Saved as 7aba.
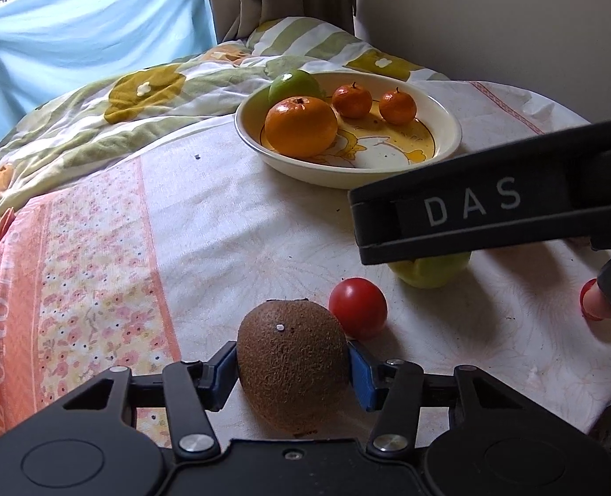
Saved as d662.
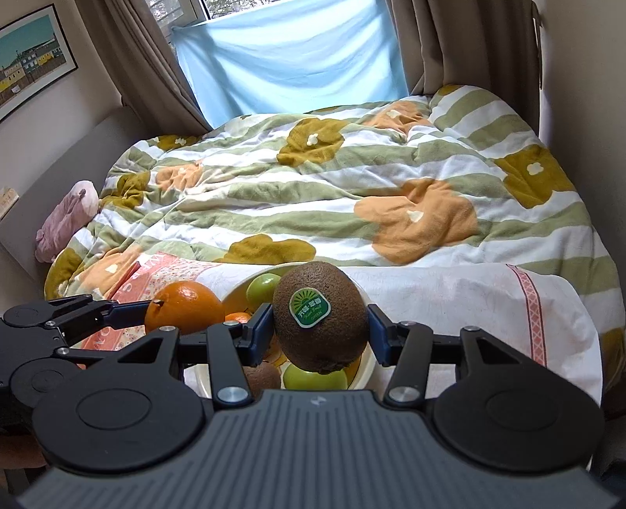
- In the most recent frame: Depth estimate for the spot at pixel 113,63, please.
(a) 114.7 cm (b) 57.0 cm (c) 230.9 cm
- a
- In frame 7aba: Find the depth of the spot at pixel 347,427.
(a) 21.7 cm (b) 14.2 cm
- b
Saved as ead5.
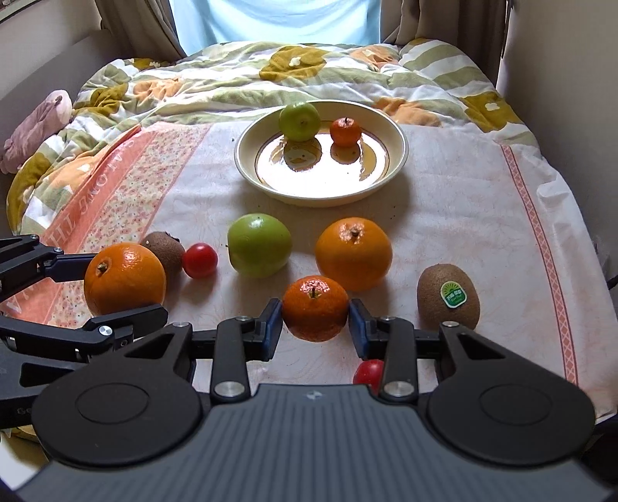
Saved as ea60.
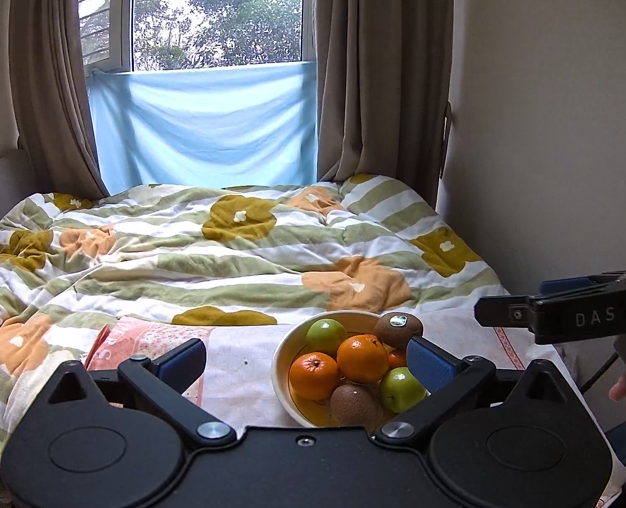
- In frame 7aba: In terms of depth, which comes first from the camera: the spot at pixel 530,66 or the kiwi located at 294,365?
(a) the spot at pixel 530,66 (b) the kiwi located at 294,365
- b
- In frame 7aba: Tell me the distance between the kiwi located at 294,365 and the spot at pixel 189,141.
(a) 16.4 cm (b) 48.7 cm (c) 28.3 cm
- c
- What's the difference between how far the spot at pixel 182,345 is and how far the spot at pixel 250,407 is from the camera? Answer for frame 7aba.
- 2.4 cm.
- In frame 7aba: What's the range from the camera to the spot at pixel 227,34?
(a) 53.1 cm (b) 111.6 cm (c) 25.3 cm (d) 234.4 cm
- b
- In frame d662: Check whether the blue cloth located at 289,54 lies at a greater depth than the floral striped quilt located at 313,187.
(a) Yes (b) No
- a
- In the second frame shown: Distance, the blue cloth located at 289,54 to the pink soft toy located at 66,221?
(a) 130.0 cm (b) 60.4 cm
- a
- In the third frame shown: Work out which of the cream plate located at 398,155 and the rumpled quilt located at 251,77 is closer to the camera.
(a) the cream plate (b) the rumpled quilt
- a
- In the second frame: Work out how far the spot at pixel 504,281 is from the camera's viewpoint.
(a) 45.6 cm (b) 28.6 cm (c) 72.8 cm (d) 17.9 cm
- b
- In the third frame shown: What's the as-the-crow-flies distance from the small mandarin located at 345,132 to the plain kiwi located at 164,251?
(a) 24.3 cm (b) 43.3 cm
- a
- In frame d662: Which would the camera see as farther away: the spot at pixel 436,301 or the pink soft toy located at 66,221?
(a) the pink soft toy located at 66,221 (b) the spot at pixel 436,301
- a
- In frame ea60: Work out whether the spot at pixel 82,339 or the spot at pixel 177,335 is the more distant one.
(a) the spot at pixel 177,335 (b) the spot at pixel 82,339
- b
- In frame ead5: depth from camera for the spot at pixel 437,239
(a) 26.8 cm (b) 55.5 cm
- a
